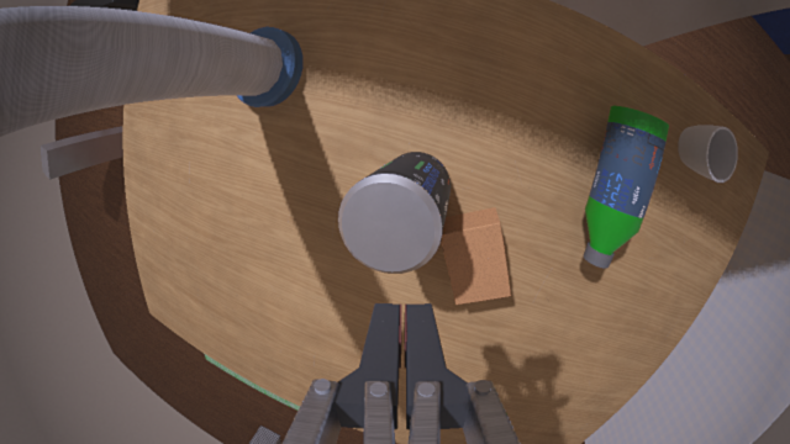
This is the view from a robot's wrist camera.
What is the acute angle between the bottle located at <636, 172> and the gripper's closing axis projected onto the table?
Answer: Approximately 81°.
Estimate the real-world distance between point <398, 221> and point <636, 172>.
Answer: Approximately 197mm.
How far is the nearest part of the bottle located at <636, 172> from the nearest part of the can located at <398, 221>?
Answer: Approximately 129mm.
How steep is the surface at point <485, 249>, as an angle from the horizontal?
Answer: Approximately 0°.
